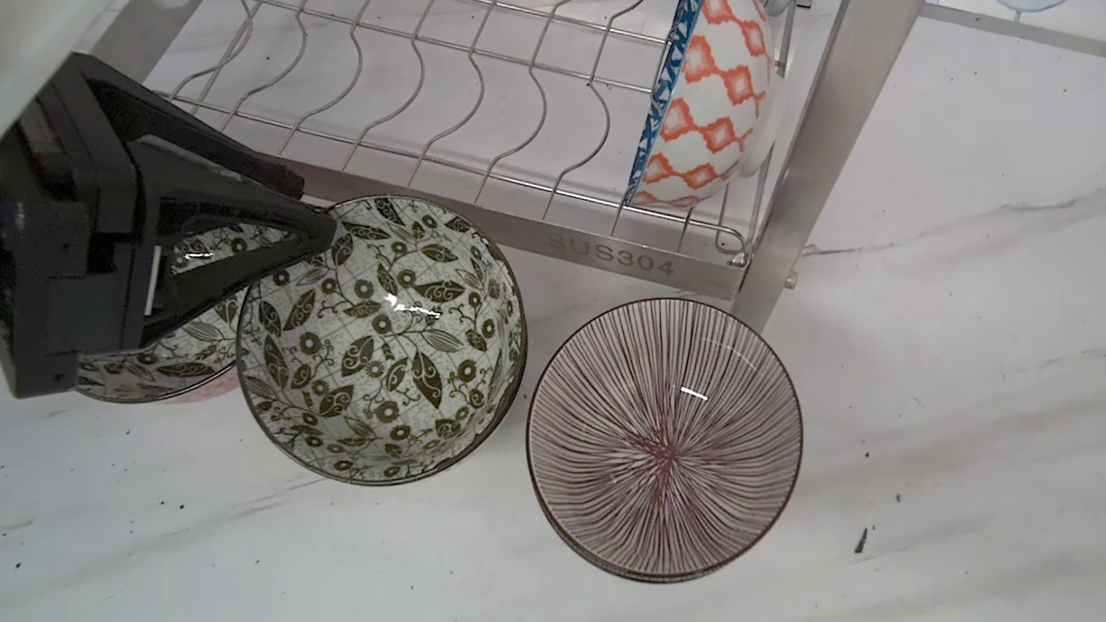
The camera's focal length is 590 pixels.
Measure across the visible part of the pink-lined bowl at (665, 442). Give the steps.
Real size ≈ 11.4 cm
Edges: (551, 523), (776, 354)
Size in pixels = √((776 − 551)² + (523 − 354)²) = 281 px
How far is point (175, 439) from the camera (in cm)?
30.6
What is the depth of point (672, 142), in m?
0.25
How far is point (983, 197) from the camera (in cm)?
38.2
